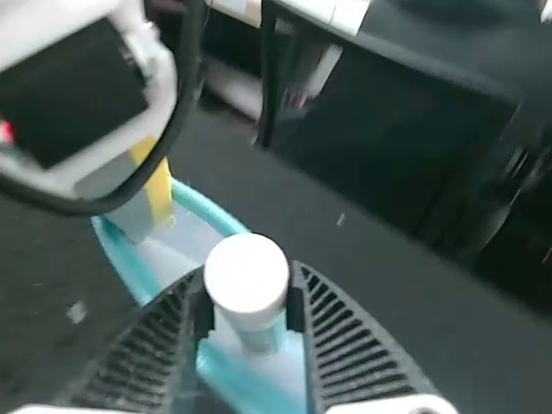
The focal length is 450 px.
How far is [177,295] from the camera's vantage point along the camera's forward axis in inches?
4.40

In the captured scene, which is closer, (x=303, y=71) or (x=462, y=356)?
(x=462, y=356)

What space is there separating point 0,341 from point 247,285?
0.611 feet

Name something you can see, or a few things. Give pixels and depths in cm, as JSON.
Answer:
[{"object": "white-capped marker", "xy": [247, 271], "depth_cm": 11.8}]

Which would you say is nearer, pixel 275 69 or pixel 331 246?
pixel 331 246

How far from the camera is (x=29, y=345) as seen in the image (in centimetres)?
24.0

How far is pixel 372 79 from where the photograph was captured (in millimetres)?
685

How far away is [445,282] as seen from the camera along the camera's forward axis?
15.49 inches

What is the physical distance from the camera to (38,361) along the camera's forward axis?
23.4cm

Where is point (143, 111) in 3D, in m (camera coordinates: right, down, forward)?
(-0.034, -0.025, 0.118)

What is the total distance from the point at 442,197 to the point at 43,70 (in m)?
0.690

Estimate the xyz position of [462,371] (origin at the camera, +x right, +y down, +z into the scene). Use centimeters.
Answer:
(12.9, 11.3, 31.1)

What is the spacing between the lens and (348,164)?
77.0 cm

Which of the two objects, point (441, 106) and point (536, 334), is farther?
point (441, 106)

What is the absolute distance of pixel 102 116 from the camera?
11.3 centimetres

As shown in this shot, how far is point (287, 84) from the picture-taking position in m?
0.794

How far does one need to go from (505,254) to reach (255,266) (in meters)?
1.291
